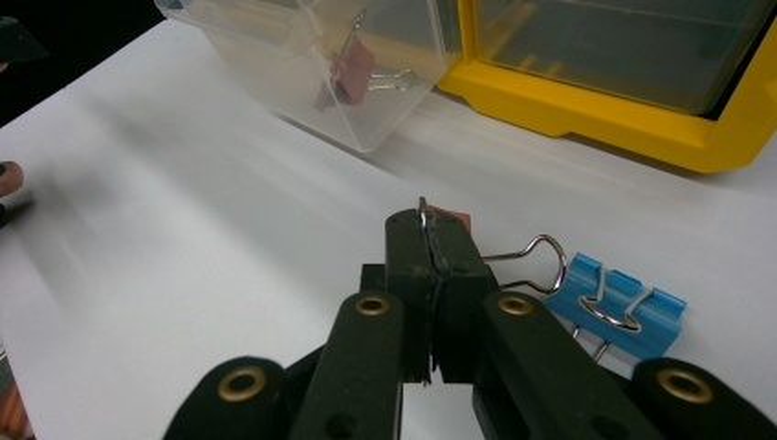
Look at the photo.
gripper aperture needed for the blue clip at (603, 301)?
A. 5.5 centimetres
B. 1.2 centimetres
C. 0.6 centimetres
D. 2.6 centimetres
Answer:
D
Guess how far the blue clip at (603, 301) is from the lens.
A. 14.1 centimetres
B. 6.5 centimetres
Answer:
A
